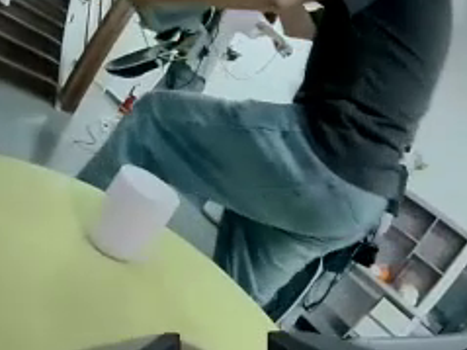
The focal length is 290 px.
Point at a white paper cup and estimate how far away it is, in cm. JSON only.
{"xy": [133, 216], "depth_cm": 31.4}
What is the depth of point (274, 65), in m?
2.655
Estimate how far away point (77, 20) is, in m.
2.710
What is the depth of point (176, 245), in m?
0.471
